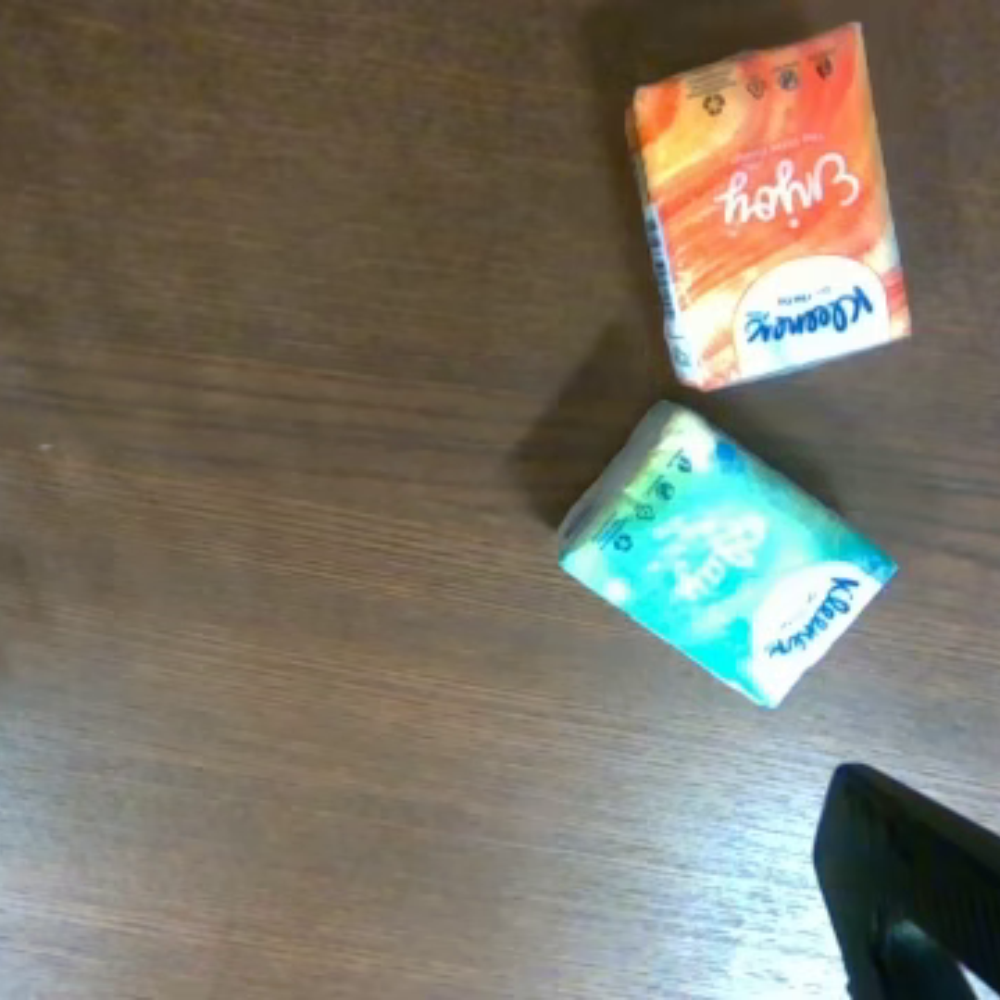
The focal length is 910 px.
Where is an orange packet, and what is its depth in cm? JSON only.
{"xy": [754, 137], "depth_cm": 21.1}
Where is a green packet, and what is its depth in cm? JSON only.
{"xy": [698, 540], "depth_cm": 23.5}
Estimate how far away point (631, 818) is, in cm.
28.8
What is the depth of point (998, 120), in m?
0.232
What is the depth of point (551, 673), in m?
0.278
